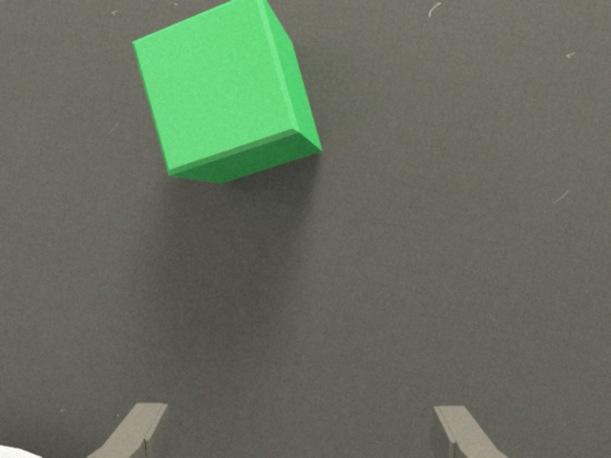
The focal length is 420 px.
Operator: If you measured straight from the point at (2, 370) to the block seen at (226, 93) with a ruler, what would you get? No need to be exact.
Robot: I'd say 19 cm.
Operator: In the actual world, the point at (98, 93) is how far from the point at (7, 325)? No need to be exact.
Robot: Roughly 12 cm in a straight line.
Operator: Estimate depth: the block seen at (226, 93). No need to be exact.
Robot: The block seen at (226, 93) sits about 13 cm away.
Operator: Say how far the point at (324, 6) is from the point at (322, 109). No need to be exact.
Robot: Estimated: 4 cm.
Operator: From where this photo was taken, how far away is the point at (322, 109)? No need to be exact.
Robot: It's about 17 cm away.
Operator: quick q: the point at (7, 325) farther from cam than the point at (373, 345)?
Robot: yes
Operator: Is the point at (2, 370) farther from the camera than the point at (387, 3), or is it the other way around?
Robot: That's the point at (2, 370).
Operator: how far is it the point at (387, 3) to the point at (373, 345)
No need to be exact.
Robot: Approximately 14 cm.
